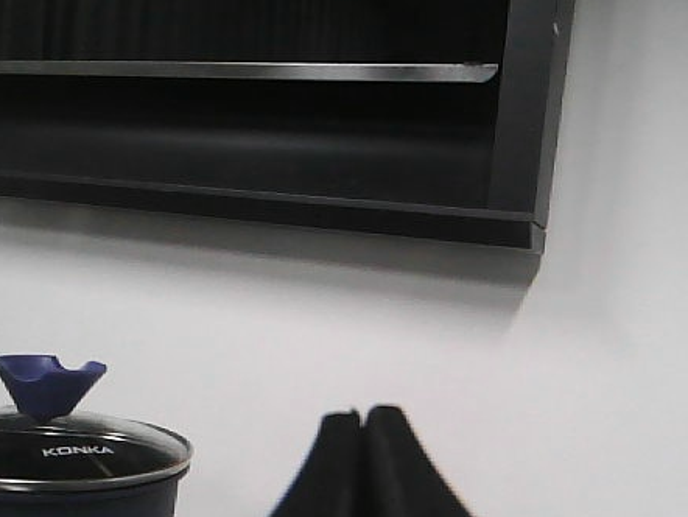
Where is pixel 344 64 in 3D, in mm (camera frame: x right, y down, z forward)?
(1, -158, 621)

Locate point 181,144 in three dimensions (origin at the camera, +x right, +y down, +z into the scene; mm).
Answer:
(-152, -107, 722)

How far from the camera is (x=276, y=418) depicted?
0.696 meters

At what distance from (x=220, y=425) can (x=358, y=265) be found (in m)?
0.200

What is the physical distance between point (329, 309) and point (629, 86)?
12.31 inches

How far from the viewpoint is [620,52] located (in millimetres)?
592

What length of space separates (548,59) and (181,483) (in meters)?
0.498

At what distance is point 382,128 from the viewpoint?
652 mm

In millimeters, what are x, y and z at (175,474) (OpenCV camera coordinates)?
(-95, 121, 435)

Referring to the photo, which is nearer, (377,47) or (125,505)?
(125,505)

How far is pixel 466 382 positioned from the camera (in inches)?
24.98

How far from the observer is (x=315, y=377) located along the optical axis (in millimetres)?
685

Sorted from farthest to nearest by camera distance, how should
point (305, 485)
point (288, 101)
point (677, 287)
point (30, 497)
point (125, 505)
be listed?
point (288, 101), point (677, 287), point (125, 505), point (30, 497), point (305, 485)

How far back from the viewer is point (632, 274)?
58.8 centimetres

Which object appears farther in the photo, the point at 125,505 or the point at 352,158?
the point at 352,158

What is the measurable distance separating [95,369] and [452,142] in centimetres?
33.5

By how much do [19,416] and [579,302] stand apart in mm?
409

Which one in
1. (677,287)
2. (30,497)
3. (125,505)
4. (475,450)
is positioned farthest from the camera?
(475,450)

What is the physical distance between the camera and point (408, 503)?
0.084 meters

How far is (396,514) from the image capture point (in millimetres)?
82

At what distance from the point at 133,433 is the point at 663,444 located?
383 mm

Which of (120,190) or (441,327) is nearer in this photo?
(441,327)

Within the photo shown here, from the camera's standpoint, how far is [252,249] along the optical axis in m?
0.724
